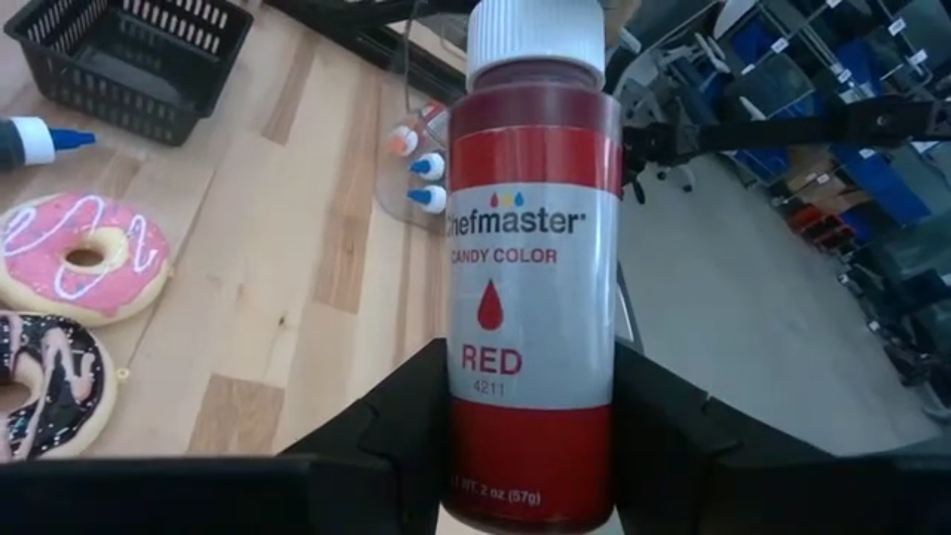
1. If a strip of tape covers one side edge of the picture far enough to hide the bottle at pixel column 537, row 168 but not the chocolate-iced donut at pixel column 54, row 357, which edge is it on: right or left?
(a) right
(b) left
(a) right
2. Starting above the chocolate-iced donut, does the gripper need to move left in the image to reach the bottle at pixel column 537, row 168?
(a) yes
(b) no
(b) no
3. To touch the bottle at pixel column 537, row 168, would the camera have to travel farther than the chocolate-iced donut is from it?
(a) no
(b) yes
(a) no
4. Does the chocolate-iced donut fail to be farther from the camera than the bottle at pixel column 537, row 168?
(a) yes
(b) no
(b) no
